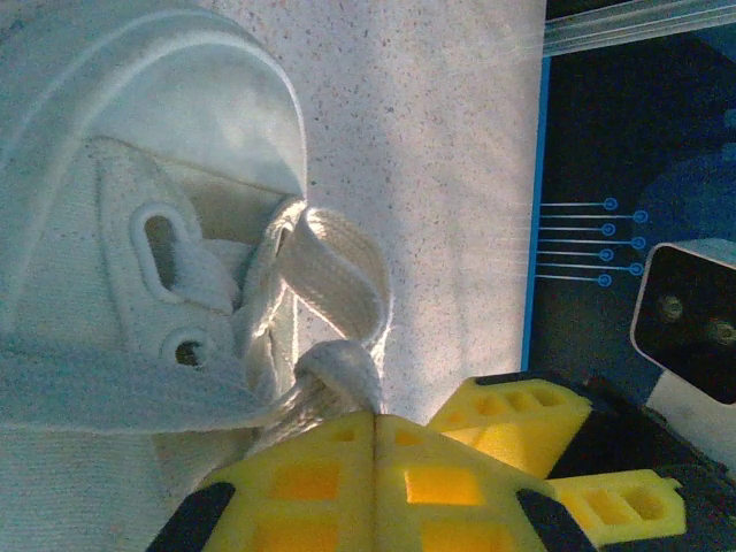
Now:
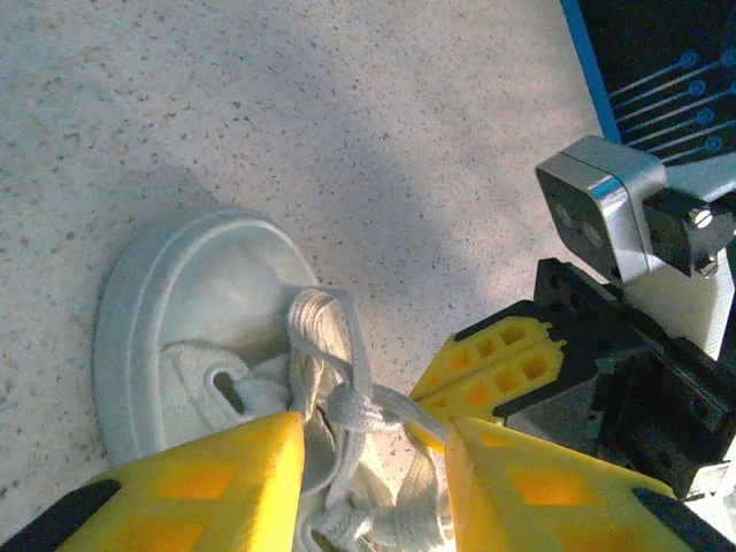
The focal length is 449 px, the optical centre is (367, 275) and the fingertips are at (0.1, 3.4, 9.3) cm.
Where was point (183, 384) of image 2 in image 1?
[98, 205]
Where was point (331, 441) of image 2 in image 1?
[272, 366]
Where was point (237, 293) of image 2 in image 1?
[229, 131]
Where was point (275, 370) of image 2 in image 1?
[232, 258]
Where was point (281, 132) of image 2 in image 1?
[305, 30]
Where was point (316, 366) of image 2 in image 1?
[282, 286]
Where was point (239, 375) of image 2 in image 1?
[187, 235]
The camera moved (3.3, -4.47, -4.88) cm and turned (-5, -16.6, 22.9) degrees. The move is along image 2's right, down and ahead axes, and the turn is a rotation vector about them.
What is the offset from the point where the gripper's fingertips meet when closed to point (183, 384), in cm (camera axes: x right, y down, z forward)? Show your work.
Same point in image 1: (98, 205)
Lens distortion: small
Corrected for the turn = (98, 205) rotated by (5, 16.6, -22.9) degrees = (236, 251)
Shift in y = 251 - 384 = -133 px
Pixels from centre = 251 - 275 = -24 px
Depth = (focal length · move down - pixels from centre · move ahead) / shift = (449 · (-4.47) - (-24) · (-4.88)) / (-133) = (-2007.03 - 117.12) / (-133) = -2124.15 / (-133) = 16.0 cm
Right of the camera = (x - centre x) · depth / focal length = (183 - 367) · 16.0 / 449 = -6.6 cm
Down from the camera = (y - centre y) · depth / focal length = (384 - 275) · 16.0 / 449 = 3.9 cm
Offset = (right, down, depth) - fingertips = (-6.6, 3.9, 16.0) - (0.1, 3.4, 9.3) = (-6.7, 0.5, 6.7) cm
Would the fingertips close on that exact spot? no
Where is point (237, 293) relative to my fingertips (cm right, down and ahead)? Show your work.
Same point in image 1: (229, 131)
Lens distortion: small
Corrected for the turn = (229, 131) rotated by (5, 16.6, -22.9) degrees = (308, 136)
Shift in y = 136 - 293 = -157 px
Pixels from centre = 136 - 275 = -139 px
Depth = (focal length · move down - pixels from centre · move ahead) / shift = (449 · (-4.47) - (-139) · (-4.88)) / (-157) = (-2007.03 - 678.32) / (-157) = -2685.35 / (-157) = 17.1 cm
Right of the camera = (x - centre x) · depth / focal length = (237 - 367) · 17.1 / 449 = -5.0 cm
Down from the camera = (y - centre y) · depth / focal length = (293 - 275) · 17.1 / 449 = 0.7 cm
Offset = (right, down, depth) - fingertips = (-5.0, 0.7, 17.1) - (0.1, 3.4, 9.3) = (-5.1, -2.7, 7.8) cm
Would the fingertips close on that exact spot? no
